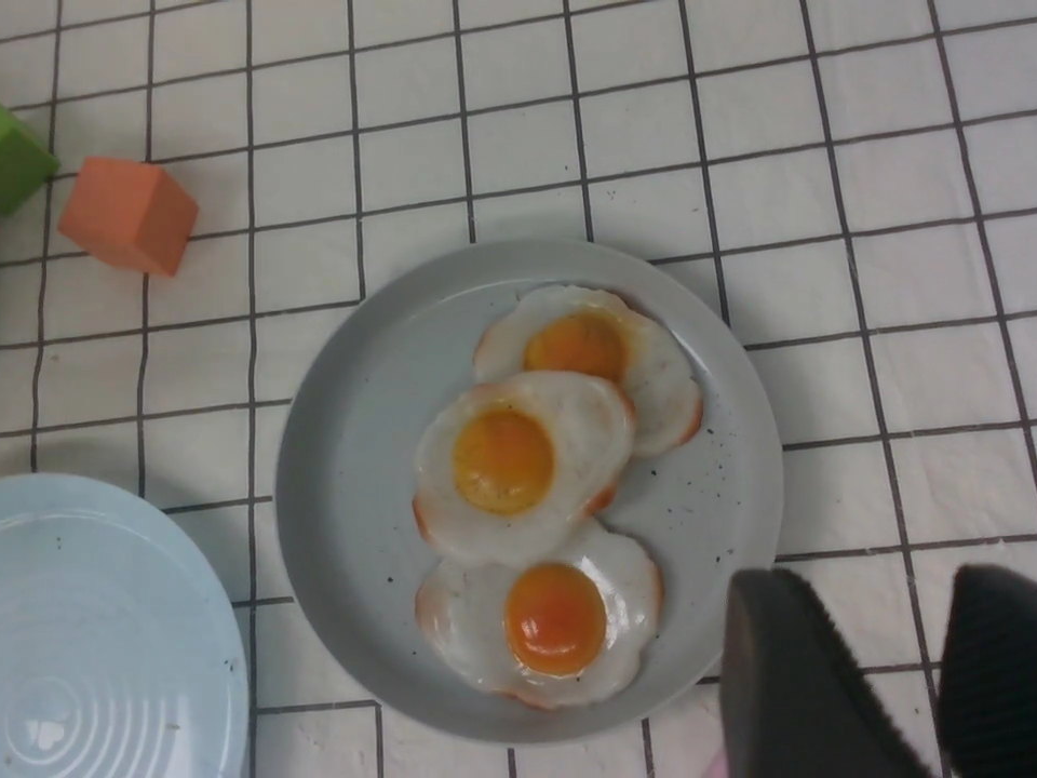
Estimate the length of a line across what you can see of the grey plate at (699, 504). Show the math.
True span ~ 18.6 cm
Opposite edges: (275, 492), (781, 492)
Span in pixels = 781 - 275 = 506 px
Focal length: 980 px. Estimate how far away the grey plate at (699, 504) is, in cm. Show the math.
Distance from the camera = focal length * true span / span in pixels = 980 * 18.6 / 506 = 36.0 cm
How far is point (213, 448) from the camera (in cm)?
40.0
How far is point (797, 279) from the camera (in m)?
0.375
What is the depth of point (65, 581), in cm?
39.5
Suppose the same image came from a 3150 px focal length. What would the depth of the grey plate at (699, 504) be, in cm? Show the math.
Distance from the camera = focal length * true span / span in pixels = 3150 * 18.6 / 506 = 115.8 cm
